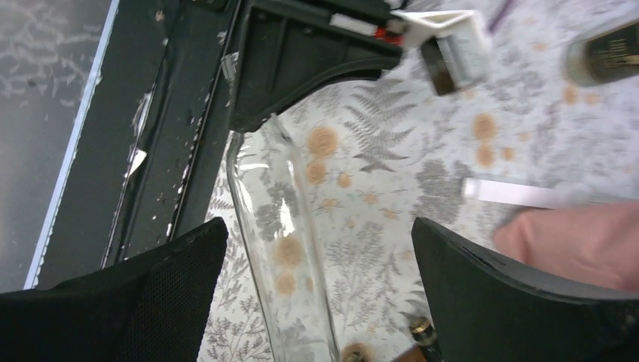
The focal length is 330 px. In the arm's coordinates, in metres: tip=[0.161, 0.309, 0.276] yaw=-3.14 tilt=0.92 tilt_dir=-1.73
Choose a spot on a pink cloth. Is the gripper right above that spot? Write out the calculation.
Pink cloth: pixel (578, 243)
Spot straight below the gripper: (279, 205)
Gap right in the image ≈ 0.325 m
Gap up in the image ≈ -0.044 m
Image right, in the arm's axes = (cos(yaw), sin(yaw)) = (cos(-3.14), sin(-3.14)) = (-1.000, -0.002)
Image up, in the arm's axes = (-sin(yaw), cos(yaw)) = (0.002, -1.000)
Move = gap right × image right + gap up × image up = 0.325 × (-1.000, -0.002) + (-0.044) × (0.002, -1.000) = (-0.325, 0.043) m
Goal = tip + move = (0.161, 0.309) + (-0.325, 0.043) = (-0.164, 0.352) m
Distance to move = √((-0.325)² + 0.043²) = 0.328 m
Lined up (within 0.02 m)? 0.328 ≥ 0.02, so no
